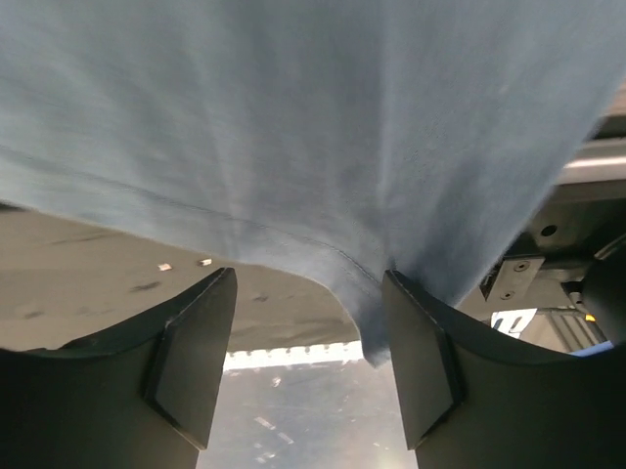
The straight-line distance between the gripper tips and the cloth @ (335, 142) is 2.1in.
